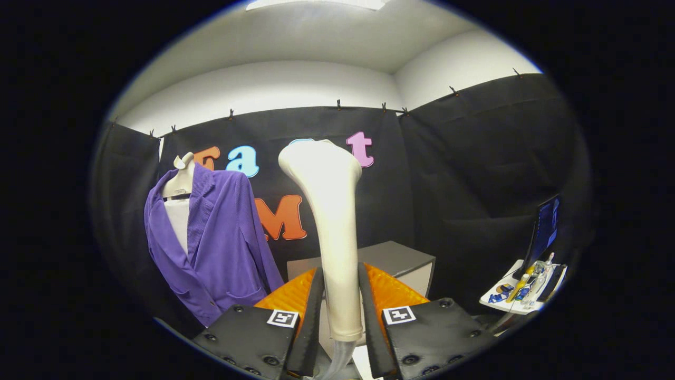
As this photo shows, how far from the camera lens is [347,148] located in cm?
138.8

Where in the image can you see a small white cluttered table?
(519, 306)

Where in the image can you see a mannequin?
(179,182)

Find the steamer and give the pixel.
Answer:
[329, 221]

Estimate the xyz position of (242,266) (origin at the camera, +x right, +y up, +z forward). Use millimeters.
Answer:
(-284, -228, 395)

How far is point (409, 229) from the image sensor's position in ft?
4.899

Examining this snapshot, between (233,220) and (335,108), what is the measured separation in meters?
1.435

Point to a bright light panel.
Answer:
[316, 4]

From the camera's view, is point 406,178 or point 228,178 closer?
point 228,178

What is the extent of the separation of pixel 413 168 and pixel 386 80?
89.49 inches

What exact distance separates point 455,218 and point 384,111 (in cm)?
136.4

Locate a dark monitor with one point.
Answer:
(546, 229)

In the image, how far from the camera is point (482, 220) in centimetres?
94.4

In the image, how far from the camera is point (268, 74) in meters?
1.683

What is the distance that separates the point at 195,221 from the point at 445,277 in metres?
1.726

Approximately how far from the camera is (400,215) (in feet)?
4.828

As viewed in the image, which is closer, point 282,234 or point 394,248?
point 394,248

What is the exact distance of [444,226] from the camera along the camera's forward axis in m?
1.253

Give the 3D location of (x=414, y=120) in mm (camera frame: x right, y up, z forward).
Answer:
(732, 884, 1478)

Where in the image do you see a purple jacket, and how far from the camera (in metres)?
(221, 243), 0.385 metres

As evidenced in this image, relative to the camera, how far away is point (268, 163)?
3.938 feet

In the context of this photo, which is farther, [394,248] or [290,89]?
[290,89]

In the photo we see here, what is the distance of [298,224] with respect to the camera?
1244 millimetres
